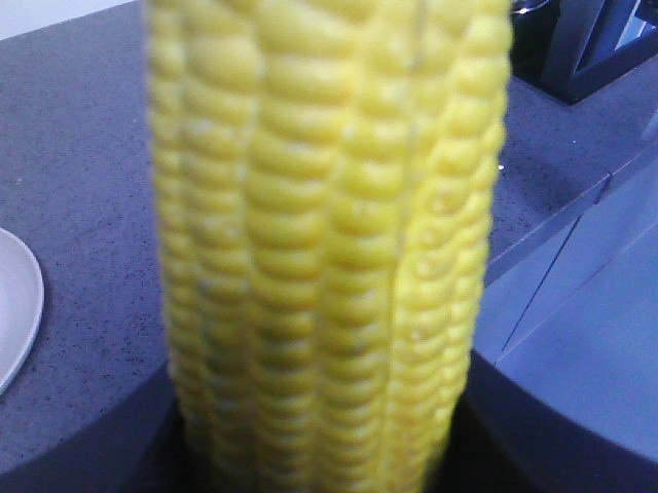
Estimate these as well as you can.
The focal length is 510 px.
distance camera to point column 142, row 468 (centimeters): 6.8
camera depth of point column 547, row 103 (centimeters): 56.6
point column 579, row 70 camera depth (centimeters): 57.4
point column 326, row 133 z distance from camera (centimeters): 6.0
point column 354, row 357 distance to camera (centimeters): 7.1
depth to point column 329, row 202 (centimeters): 6.3
